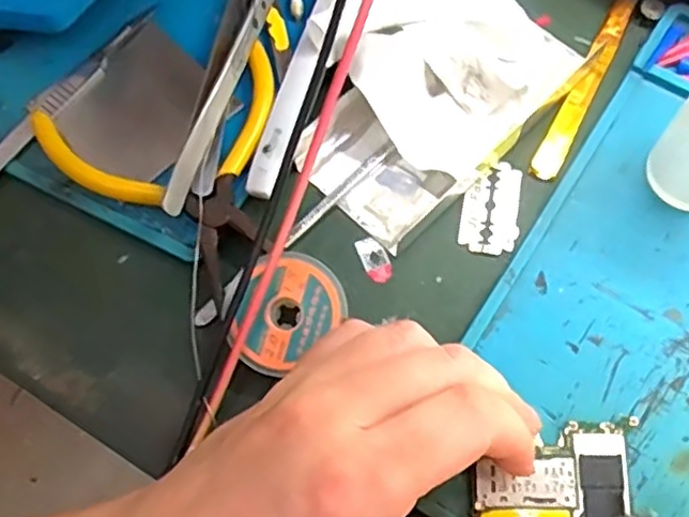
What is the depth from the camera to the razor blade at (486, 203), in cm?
27.9
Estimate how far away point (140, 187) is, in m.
0.26
